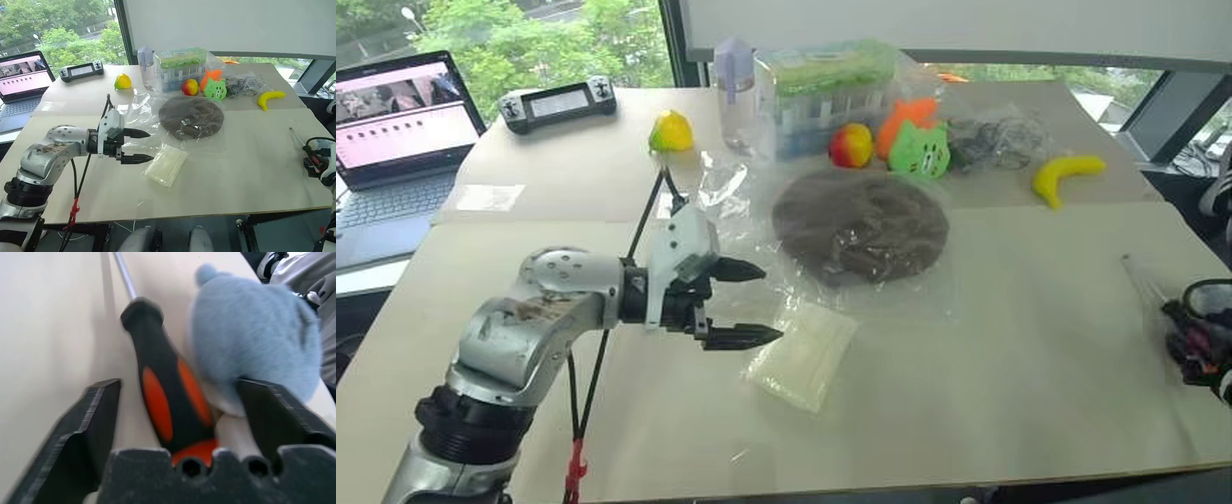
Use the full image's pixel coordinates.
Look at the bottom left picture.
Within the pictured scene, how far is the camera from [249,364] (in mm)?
102

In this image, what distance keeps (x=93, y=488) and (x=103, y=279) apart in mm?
141

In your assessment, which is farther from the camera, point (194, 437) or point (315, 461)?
point (194, 437)

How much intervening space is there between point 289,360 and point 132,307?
85 millimetres

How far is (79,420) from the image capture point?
6.3cm

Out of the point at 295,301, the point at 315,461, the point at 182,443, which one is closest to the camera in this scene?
the point at 315,461

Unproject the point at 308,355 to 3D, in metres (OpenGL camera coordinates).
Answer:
(0.075, 0.012, -0.108)

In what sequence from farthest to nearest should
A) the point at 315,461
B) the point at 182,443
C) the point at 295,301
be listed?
the point at 295,301
the point at 182,443
the point at 315,461

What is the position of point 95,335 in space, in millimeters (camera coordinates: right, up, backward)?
(-44, 27, -132)

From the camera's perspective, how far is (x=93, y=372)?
121 mm

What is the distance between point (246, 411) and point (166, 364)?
0.042m

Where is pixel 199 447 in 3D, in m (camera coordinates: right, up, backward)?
(0.013, -0.027, -0.079)

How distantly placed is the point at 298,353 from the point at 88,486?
11.2 centimetres

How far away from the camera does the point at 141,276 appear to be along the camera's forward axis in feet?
0.550

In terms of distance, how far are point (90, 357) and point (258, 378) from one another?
0.094 meters

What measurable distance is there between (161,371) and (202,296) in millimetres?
52

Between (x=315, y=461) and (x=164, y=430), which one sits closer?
(x=315, y=461)

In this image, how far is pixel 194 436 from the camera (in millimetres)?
81

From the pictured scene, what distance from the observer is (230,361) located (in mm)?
104

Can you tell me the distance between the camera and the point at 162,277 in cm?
17.8

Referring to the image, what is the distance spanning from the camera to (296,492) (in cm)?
4.6

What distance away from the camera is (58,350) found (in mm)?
119
